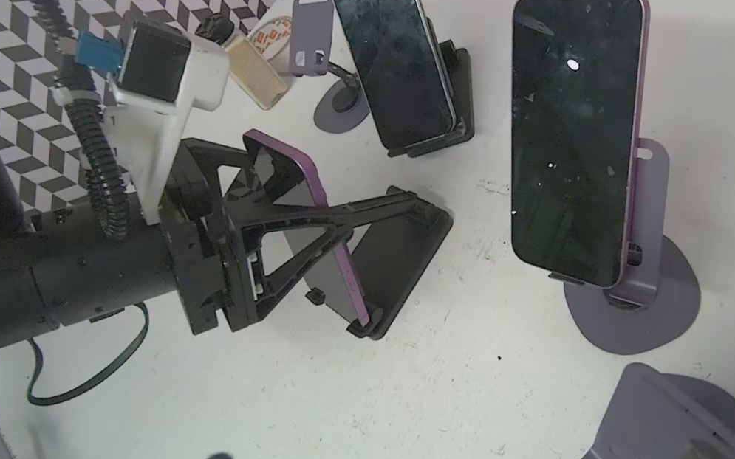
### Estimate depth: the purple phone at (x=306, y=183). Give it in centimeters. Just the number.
30.1

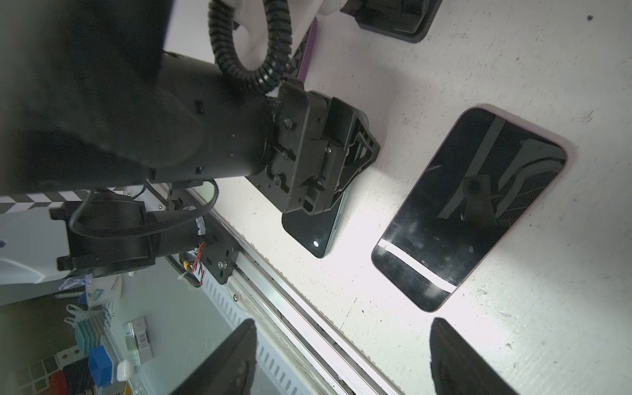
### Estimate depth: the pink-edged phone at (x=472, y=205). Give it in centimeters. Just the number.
16.8

